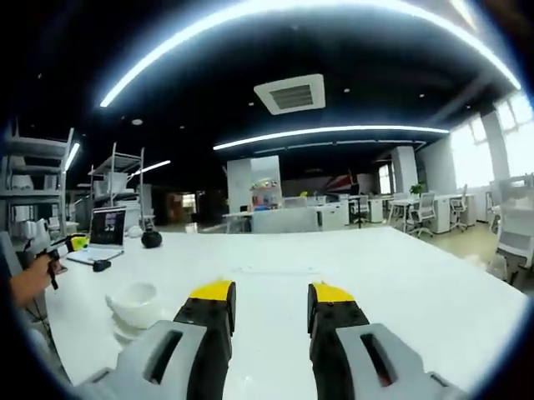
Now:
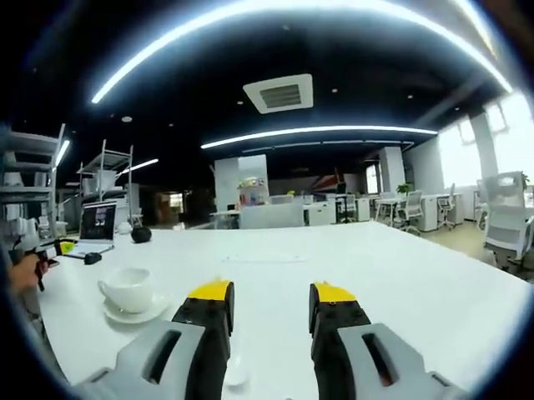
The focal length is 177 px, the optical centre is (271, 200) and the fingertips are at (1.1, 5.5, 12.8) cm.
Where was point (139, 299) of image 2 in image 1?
[147, 316]
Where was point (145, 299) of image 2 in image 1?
[153, 315]
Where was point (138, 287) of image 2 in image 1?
[147, 305]
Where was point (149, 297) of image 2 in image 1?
[158, 313]
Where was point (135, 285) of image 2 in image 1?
[143, 303]
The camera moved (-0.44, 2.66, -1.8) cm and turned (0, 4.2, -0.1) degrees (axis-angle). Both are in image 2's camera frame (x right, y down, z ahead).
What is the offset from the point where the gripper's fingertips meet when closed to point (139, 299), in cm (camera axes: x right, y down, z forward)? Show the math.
In image 1: (147, 316)
Lens distortion: too large to triangulate
Depth ≈ 19.2 cm
Right of the camera ≈ -21.3 cm
Down from the camera ≈ 16.0 cm
Offset = (right, down, depth) - fingertips = (-21.3, 16.0, 19.2) - (1.1, 5.5, 12.8) = (-22.4, 10.5, 6.4) cm
Would closing now pinch that exact spot? no
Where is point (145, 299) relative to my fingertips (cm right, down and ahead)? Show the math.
In image 1: (153, 315)
Lens distortion: too large to triangulate
Depth ≈ 20.4 cm
Right of the camera ≈ -21.0 cm
Down from the camera ≈ 16.5 cm
Offset = (right, down, depth) - fingertips = (-21.0, 16.5, 20.4) - (1.1, 5.5, 12.8) = (-22.1, 11.0, 7.6) cm
Would closing now pinch that exact spot? no
